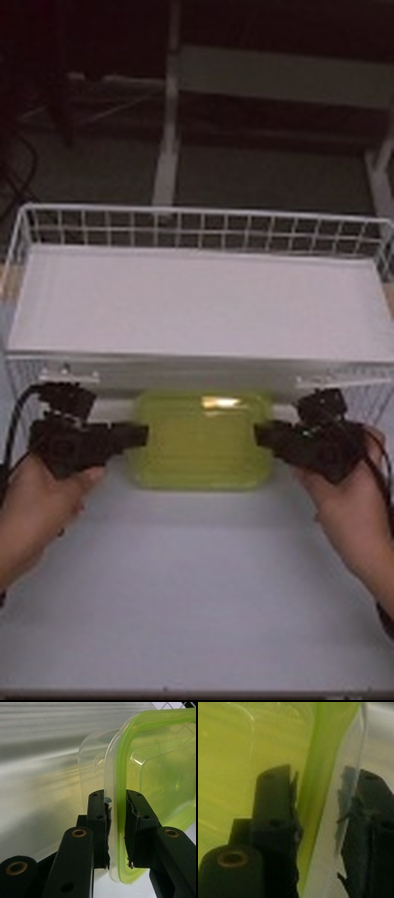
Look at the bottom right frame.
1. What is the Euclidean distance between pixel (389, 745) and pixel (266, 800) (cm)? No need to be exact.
The distance is about 10 centimetres.
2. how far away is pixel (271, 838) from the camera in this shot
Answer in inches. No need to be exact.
Its depth is about 3 inches.
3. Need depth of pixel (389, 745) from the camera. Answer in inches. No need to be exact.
Somewhere near 7 inches.
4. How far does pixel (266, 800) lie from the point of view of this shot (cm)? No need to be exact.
Around 9 centimetres.
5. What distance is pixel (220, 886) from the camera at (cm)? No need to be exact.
Maybe 6 centimetres.
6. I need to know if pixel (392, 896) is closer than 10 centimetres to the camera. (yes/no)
yes
